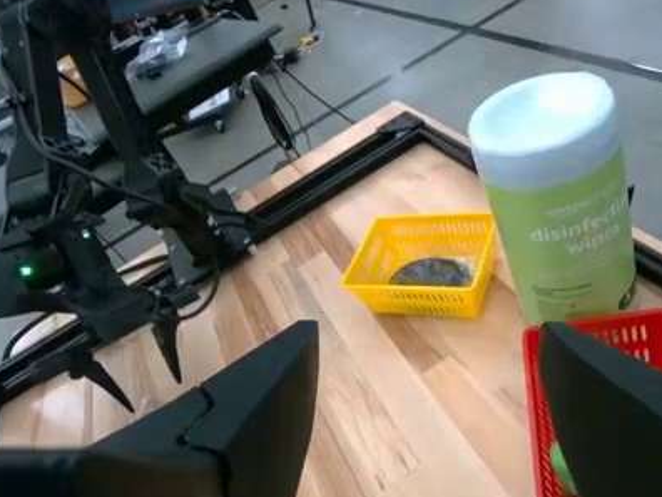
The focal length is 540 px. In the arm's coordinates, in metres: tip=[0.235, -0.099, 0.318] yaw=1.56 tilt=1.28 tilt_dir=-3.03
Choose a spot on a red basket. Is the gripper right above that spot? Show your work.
Red basket: at (639, 332)
Spot straight below the gripper: below the picture
Offset right in the picture ≈ 0.101 m
Offset up in the picture ≈ 0.225 m
Picture right, in the arm's axes = (cos(yaw), sin(yaw)) = (cos(1.56), sin(1.56)) = (0.011, 1.000)
Picture up, in the arm's axes = (-sin(yaw), cos(yaw)) = (-1.000, 0.011)
Move = offset right × picture right + offset up × picture up = 0.101 × (0.011, 1.000) + 0.225 × (-1.000, 0.011) = (-0.224, 0.103) m
New position = tip + move = (0.235, -0.099) + (-0.224, 0.103) = (0.011, 0.004) m
Length of the move = √((-0.224)² + 0.103²) = 0.247 m
Lined up (within 0.02 m)? 0.247 ≥ 0.02, so no
